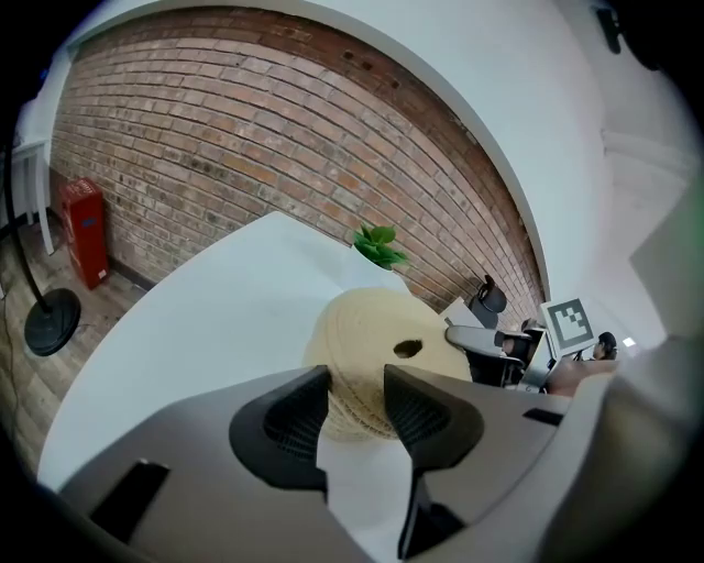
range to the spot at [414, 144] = 49.3 centimeters
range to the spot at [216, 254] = 24.0 centimeters
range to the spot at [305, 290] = 30.8 centimeters
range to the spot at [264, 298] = 23.8 centimeters
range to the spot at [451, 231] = 71.2 centimeters
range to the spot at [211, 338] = 14.7 centimeters
